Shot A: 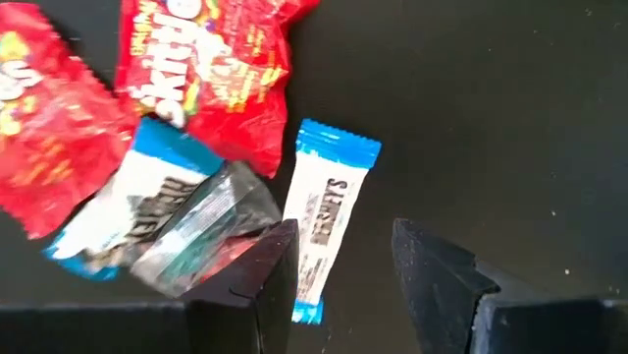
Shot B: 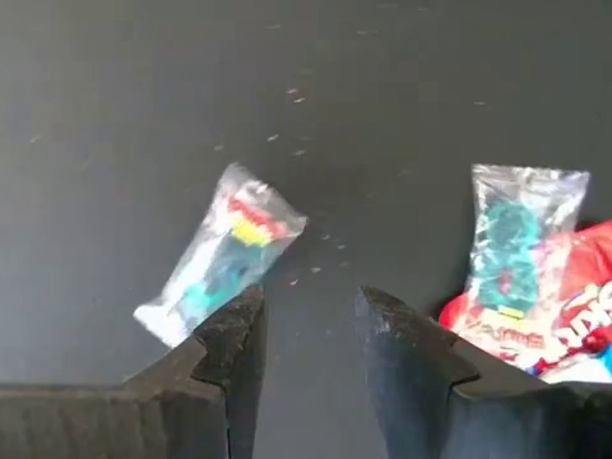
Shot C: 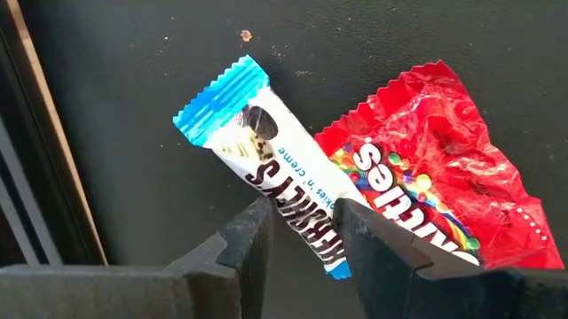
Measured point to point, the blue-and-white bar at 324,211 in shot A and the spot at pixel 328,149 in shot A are 0.027 m apart.
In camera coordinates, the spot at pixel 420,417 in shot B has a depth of 0.071 m.
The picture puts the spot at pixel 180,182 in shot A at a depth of 0.130 m.
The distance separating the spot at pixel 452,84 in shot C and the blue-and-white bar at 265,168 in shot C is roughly 0.063 m.
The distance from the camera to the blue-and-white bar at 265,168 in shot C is 0.096 m.
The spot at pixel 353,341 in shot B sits 0.179 m from the camera.
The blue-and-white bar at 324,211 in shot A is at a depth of 0.137 m.
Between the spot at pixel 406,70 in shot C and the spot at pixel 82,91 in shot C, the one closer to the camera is the spot at pixel 406,70 in shot C.
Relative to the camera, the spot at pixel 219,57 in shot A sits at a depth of 0.114 m.
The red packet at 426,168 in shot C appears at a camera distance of 0.092 m.
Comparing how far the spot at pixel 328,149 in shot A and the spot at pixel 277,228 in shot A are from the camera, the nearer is the spot at pixel 277,228 in shot A.
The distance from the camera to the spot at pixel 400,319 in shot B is 0.084 m.
